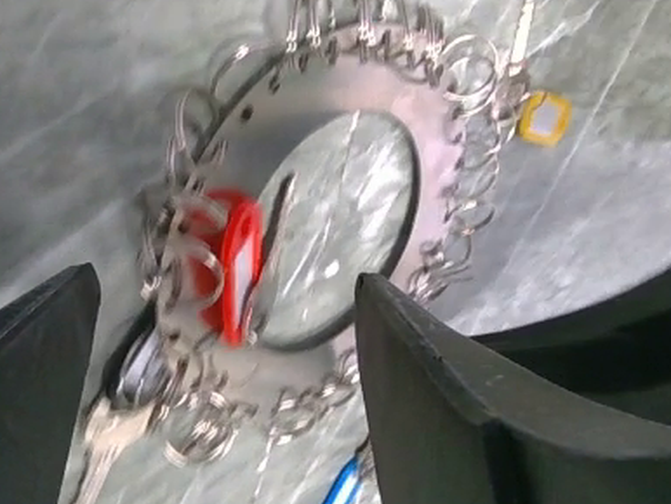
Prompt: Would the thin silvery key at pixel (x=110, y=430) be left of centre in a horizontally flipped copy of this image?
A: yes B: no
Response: B

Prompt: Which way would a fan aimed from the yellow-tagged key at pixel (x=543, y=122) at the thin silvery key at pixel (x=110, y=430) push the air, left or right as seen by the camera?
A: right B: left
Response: B

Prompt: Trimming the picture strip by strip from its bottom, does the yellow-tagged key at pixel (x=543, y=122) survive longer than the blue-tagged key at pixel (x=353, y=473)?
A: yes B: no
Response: A

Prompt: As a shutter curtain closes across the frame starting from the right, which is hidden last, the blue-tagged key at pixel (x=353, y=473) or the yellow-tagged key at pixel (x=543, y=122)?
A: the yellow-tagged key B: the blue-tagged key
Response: B

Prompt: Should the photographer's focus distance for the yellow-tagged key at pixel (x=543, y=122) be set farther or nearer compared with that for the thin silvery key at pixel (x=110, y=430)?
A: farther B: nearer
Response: A

